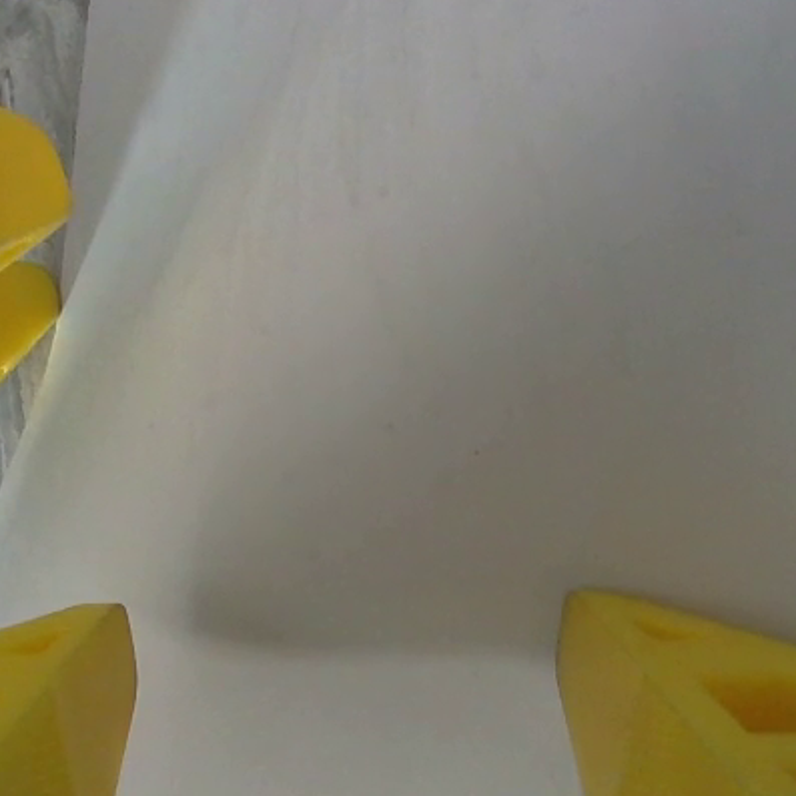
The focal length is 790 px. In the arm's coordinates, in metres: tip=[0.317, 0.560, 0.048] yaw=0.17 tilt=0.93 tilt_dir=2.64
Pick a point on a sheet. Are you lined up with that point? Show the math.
Sheet: at (498, 257)
Where the gripper would land if lowered vertically: (476, 597)
Gap right in the picture ~ 0.007 m
Gap up in the picture ~ 0.046 m
Picture right, in the arm's axes = (cos(yaw), sin(yaw)) = (cos(0.17), sin(0.17)) = (0.986, 0.169)
Picture up, in the arm's axes = (-sin(yaw), cos(yaw)) = (-0.169, 0.986)
Move = gap right * picture right + gap up * picture up = 0.007 * (0.986, 0.169) + 0.046 * (-0.169, 0.986) = (-0.001, 0.047) m
Target = tip + move = (0.317, 0.560) + (-0.001, 0.047) = (0.316, 0.607) m
Distance to move = sqrt((-0.001)**2 + 0.047**2) = 0.047 m
Lined up (within 0.02 m)? 0.047 >= 0.02, so no
